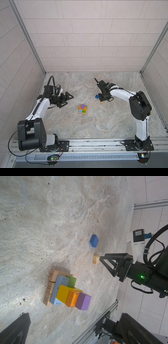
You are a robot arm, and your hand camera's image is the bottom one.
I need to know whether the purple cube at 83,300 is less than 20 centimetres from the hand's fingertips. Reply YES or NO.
YES
